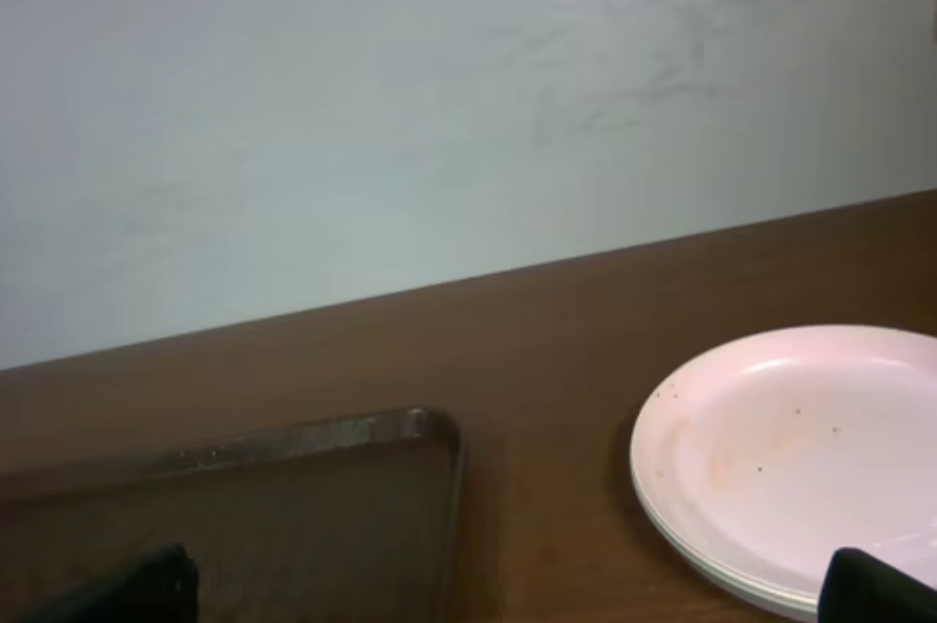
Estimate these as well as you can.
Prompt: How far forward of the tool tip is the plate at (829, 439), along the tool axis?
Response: 20.8 cm

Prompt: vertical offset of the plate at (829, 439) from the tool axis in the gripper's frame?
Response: Down 11.1 cm

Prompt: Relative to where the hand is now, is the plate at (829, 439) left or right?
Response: Right

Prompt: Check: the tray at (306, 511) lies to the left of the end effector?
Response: Yes

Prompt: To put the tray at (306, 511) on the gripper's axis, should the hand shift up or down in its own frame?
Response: Down

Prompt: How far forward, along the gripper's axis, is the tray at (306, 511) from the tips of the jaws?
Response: 23.4 cm

